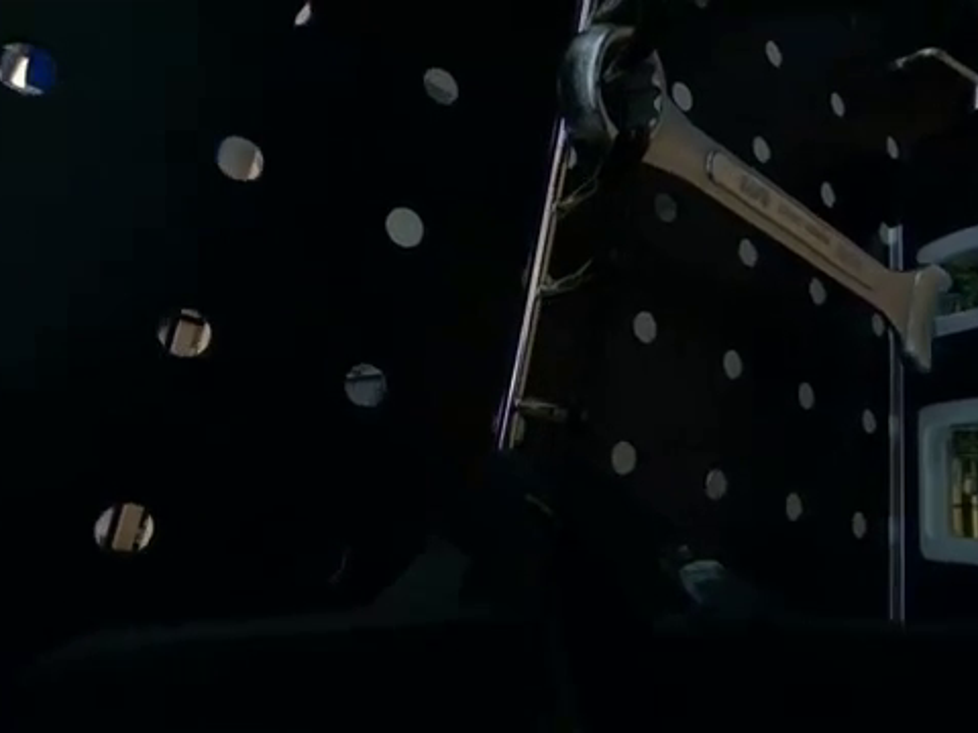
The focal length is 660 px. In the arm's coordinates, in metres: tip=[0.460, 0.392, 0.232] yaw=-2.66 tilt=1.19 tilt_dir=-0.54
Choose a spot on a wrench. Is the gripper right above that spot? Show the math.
Wrench: at (756, 212)
Going straight down, the gripper lands at: (959, 612)
Error right in the image ≈ 0.026 m (measured parallel to the ground, though from here the point appears left of the landing spot)
Error up in the image ≈ 0.070 m
Image right, in the arm's axes = (cos(yaw), sin(yaw)) = (cos(-2.66), sin(-2.66)) = (-0.886, -0.463)
Image up, in the arm's axes = (-sin(yaw), cos(yaw)) = (0.463, -0.886)
Move = error right × image right + error up × image up = 0.026 × (-0.886, -0.463) + 0.070 × (0.463, -0.886) = (0.009, -0.074) m
New position = tip + move = (0.460, 0.392) + (0.009, -0.074) = (0.469, 0.318) m
Length of the move = √(0.009² + (-0.074)²) = 0.075 m
Lined up (within 0.02 m)? 0.075 ≥ 0.02, so no
